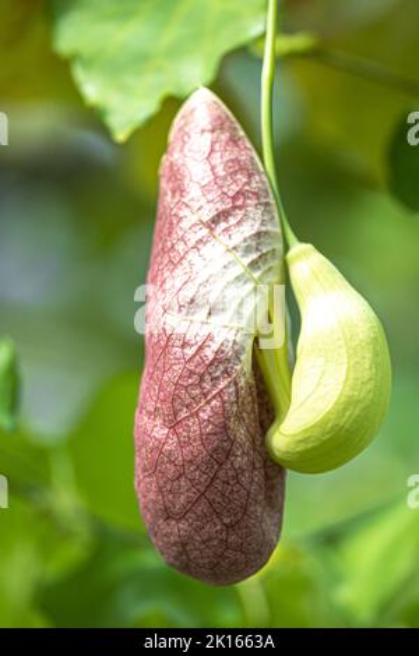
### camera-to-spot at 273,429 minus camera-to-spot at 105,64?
-112 mm

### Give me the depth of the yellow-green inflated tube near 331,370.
512 mm

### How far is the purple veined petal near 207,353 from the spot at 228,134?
63 mm

